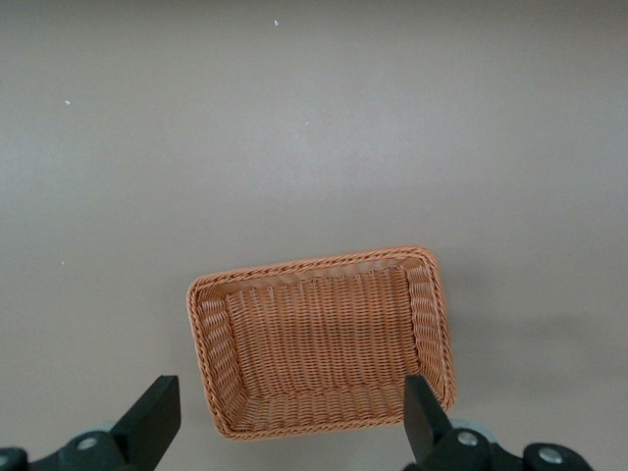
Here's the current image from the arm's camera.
Estimate the distance from the camera to the surface at (502,304).
A) 106.7 cm
B) 393.5 cm
C) 55.5 cm
D) 204.9 cm
C
What distance is the surface at (417,61) from the camera at?
A) 52.6 cm
B) 24.9 cm
C) 36.2 cm
D) 76.5 cm
A
Taking depth into account, what's the distance between the surface at (121,387) and the surface at (203,212)?
A) 67.0 cm
B) 31.5 cm
C) 142.3 cm
B
What's the range from the camera to the surface at (378,379)?
A) 123.0 cm
B) 57.1 cm
C) 264.9 cm
B
What distance separates the surface at (378,379) from the surface at (417,61)?
A) 46.3 cm
B) 32.2 cm
C) 66.7 cm
D) 22.4 cm
A
What is the distance between the camera and the surface at (71,321)?
A) 181.3 cm
B) 104.2 cm
C) 34.4 cm
D) 59.9 cm
D
